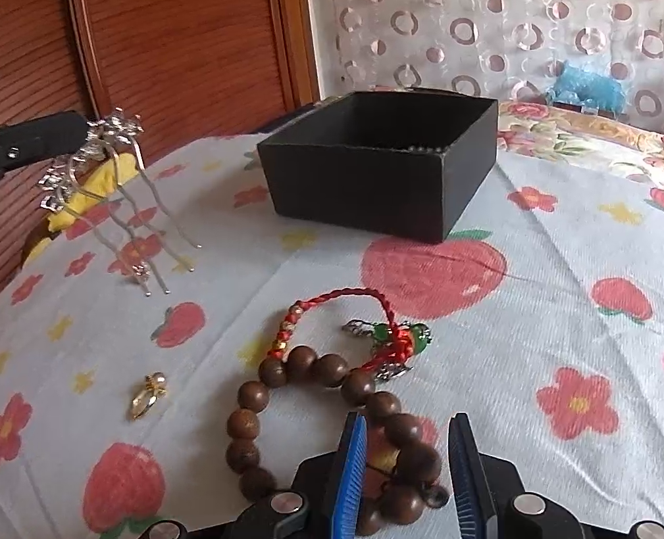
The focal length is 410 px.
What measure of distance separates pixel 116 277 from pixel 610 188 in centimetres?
38.5

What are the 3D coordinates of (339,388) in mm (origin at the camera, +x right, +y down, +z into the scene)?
(2, 50, 165)

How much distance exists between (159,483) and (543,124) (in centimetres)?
131.7

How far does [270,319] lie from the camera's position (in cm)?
20.8

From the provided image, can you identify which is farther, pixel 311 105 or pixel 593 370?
pixel 311 105

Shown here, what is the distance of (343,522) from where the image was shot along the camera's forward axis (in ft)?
0.239

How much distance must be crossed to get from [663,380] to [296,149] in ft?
0.769

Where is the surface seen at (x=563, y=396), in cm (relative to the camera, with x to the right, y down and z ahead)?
(9.2, 5.0, 13.8)

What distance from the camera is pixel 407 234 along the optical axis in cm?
23.8

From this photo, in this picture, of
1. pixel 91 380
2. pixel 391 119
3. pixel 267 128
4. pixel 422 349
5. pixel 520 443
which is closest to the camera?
pixel 520 443

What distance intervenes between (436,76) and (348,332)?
2139 mm

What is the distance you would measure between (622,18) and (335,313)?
206.5cm

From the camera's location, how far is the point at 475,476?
7.9 cm

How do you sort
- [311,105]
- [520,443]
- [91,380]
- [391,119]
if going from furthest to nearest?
[311,105] → [391,119] → [91,380] → [520,443]

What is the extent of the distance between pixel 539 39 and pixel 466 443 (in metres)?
2.109

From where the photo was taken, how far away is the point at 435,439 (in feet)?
0.450

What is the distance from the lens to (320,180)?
24.9 cm

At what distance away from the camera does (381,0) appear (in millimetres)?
1835

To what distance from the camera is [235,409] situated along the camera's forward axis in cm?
15.6

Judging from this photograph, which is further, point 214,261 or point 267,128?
point 267,128

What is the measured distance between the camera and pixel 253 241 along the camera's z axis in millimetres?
272

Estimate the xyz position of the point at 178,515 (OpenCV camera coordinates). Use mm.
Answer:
(-66, 92, 131)

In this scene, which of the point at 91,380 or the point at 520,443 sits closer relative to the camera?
the point at 520,443
